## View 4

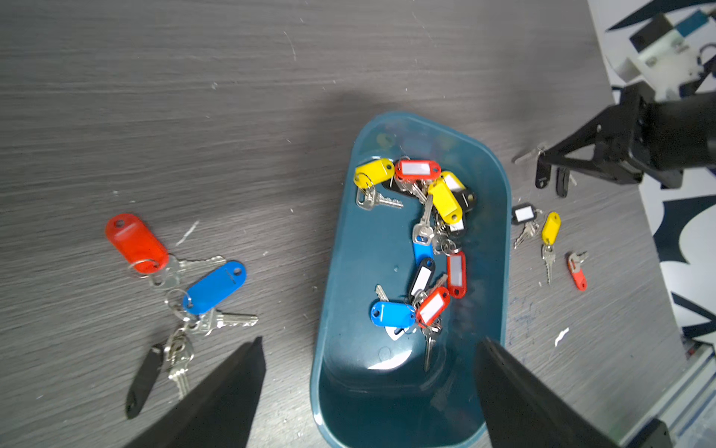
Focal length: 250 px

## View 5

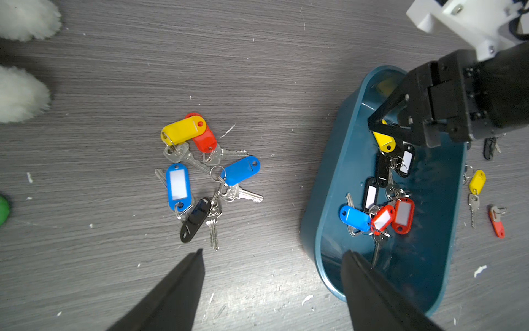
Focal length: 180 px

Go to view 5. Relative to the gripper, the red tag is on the right.
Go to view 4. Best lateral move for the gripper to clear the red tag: right.
